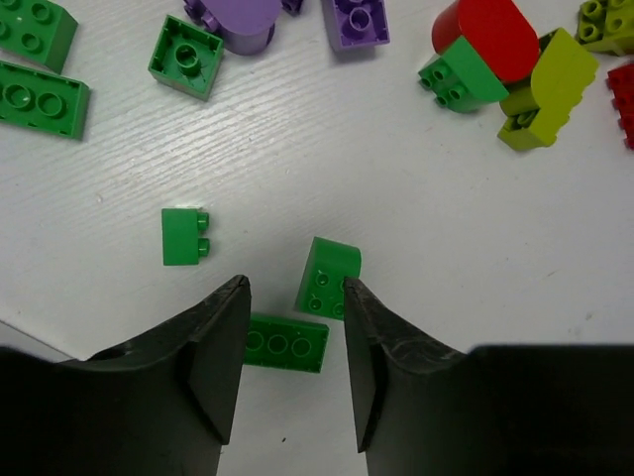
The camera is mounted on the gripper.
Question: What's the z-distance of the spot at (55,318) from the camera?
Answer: around 23.7 cm

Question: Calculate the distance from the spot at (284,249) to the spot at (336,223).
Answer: around 3.9 cm

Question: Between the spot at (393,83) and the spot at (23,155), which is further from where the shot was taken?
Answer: the spot at (393,83)

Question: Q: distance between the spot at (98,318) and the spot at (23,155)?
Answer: around 10.6 cm

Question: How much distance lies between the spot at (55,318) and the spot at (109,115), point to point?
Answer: around 12.8 cm

